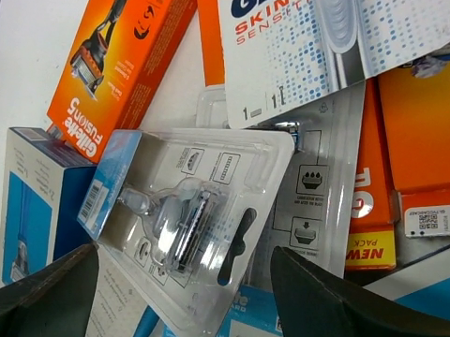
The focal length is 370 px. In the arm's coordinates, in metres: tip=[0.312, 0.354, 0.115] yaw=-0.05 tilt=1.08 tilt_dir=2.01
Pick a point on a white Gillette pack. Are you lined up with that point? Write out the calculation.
White Gillette pack: pixel (179, 200)
Where the gripper would land if lowered straight down: (215, 243)
Offset right in the image: about -0.026 m
Offset up in the image: about 0.021 m
Image right, in the arm's axes = (cos(yaw), sin(yaw)) = (cos(-0.05), sin(-0.05)) = (0.999, -0.050)
Image up, in the arm's axes = (-sin(yaw), cos(yaw)) = (0.050, 0.999)
Move = offset right * image right + offset up * image up = -0.026 * (0.999, -0.050) + 0.021 * (0.050, 0.999) = (-0.025, 0.022) m
Goal = tip + move = (0.312, 0.354) + (-0.025, 0.022) = (0.287, 0.376) m
Distance to move = sqrt((-0.025)^2 + 0.022^2) = 0.033 m
Lined up (within 0.02 m)? 0.033 >= 0.02, so no
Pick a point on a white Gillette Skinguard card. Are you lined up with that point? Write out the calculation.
White Gillette Skinguard card: pixel (304, 38)
Where the gripper would land if lowered straight down: (215, 243)
Offset right in the image: about 0.032 m
Offset up in the image: about 0.096 m
Image right, in the arm's axes = (cos(yaw), sin(yaw)) = (cos(-0.05), sin(-0.05)) = (0.999, -0.050)
Image up, in the arm's axes = (-sin(yaw), cos(yaw)) = (0.050, 0.999)
Move = offset right * image right + offset up * image up = 0.032 * (0.999, -0.050) + 0.096 * (0.050, 0.999) = (0.037, 0.094) m
Goal = tip + move = (0.312, 0.354) + (0.037, 0.094) = (0.349, 0.448) m
Distance to move = sqrt(0.037^2 + 0.094^2) = 0.101 m
Lined up (within 0.02 m)? 0.101 >= 0.02, so no
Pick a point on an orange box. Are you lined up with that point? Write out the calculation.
Orange box: pixel (135, 21)
Where the gripper would land if lowered straight down: (215, 243)
Offset right in the image: about -0.117 m
Offset up in the image: about 0.165 m
Image right, in the arm's axes = (cos(yaw), sin(yaw)) = (cos(-0.05), sin(-0.05)) = (0.999, -0.050)
Image up, in the arm's axes = (-sin(yaw), cos(yaw)) = (0.050, 0.999)
Move = offset right * image right + offset up * image up = -0.117 * (0.999, -0.050) + 0.165 * (0.050, 0.999) = (-0.109, 0.171) m
Goal = tip + move = (0.312, 0.354) + (-0.109, 0.171) = (0.203, 0.525) m
Distance to move = sqrt((-0.109)^2 + 0.171^2) = 0.203 m
Lined up (within 0.02 m)? 0.203 >= 0.02, so no
